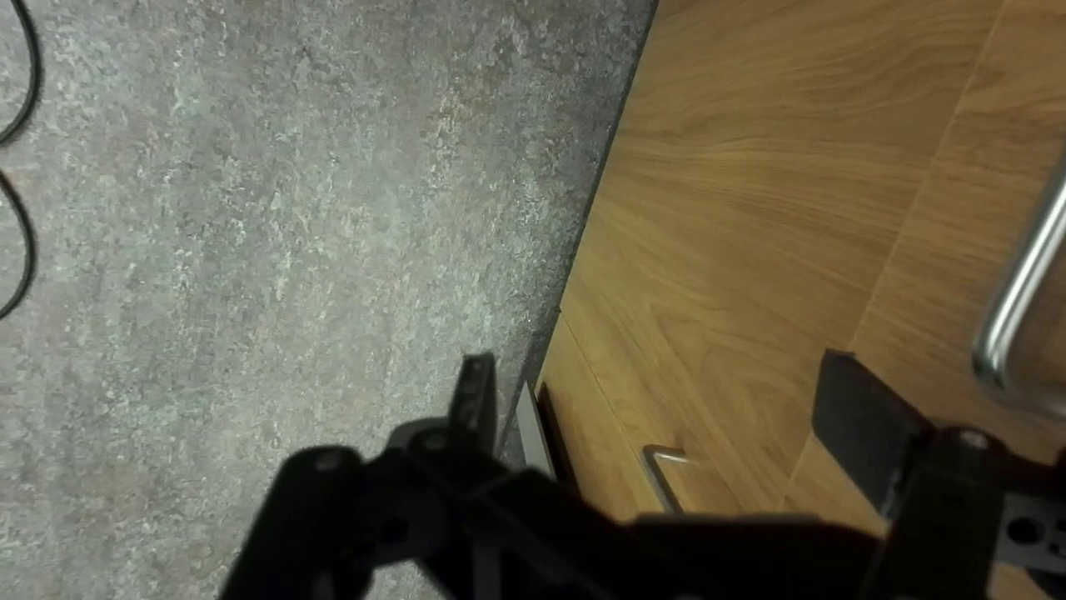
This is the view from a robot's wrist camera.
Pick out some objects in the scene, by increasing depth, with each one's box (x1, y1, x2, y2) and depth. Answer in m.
- wooden cabinet: [541, 0, 1066, 529]; 0.354 m
- black cable: [0, 0, 43, 319]; 0.841 m

